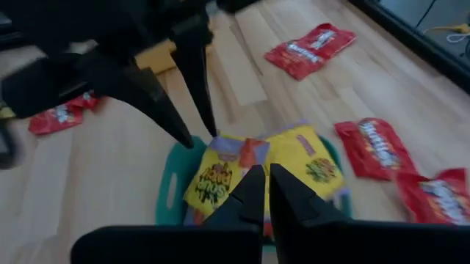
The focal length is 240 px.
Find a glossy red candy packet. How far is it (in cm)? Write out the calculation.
Position in the image: (377, 154)
Edge pixels: (362, 120), (389, 180)
Size in the image = √((389 - 362)² + (180 - 120)²) = 66 px
Actual size ≈ 7.6 cm
Depth = focal length · actual size / size in the image = 240 · 7.6 / 66 = 27.6 cm
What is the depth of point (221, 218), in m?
0.06
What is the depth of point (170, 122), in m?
0.18
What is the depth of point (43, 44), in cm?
10.7
